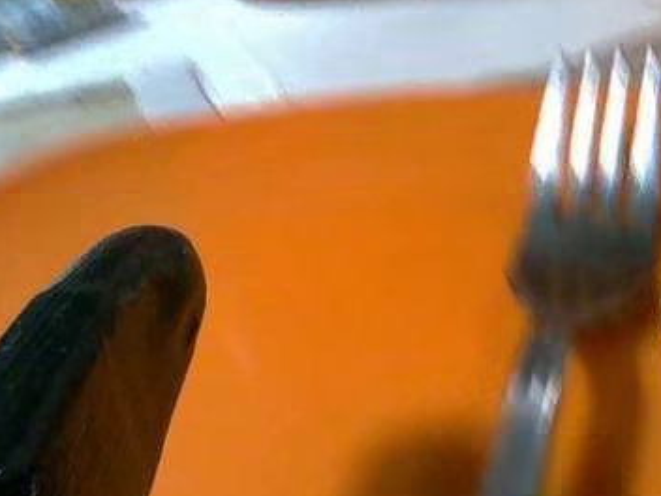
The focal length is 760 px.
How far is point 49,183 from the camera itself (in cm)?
18.5

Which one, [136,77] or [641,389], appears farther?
[136,77]

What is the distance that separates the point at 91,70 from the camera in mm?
294

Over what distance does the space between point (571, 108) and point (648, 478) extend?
0.084 m

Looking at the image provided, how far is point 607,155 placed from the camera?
0.488ft

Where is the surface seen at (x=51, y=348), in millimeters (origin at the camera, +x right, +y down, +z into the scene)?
(-26, 9, 72)

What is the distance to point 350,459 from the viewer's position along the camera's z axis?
119 mm

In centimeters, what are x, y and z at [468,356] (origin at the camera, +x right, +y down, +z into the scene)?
(2.4, 1.8, 13.0)

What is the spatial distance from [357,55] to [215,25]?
78 mm

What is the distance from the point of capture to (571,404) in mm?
118

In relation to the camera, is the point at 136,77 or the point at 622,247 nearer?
the point at 622,247

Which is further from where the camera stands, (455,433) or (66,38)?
(66,38)

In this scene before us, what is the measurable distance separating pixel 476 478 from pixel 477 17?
19.0 cm

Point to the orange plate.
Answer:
(308, 339)

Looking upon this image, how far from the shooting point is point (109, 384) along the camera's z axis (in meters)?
0.075

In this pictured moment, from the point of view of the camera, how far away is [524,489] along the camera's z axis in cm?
10.4

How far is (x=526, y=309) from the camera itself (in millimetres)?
134

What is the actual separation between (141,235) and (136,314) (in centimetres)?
1.5
